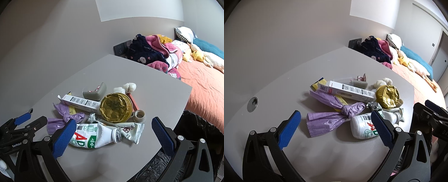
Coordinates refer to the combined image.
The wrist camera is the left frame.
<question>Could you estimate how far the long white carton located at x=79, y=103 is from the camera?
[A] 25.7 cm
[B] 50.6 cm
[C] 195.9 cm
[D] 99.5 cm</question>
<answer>A</answer>
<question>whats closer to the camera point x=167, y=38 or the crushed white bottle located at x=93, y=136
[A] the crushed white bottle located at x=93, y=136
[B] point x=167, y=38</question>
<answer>A</answer>
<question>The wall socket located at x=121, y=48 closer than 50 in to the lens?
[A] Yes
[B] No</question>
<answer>A</answer>
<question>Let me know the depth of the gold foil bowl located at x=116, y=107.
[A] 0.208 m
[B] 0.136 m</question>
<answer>A</answer>
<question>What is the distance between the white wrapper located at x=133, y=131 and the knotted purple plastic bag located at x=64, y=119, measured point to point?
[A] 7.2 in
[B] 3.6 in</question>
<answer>A</answer>
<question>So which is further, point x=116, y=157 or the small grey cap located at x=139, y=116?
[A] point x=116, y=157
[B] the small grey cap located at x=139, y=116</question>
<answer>B</answer>
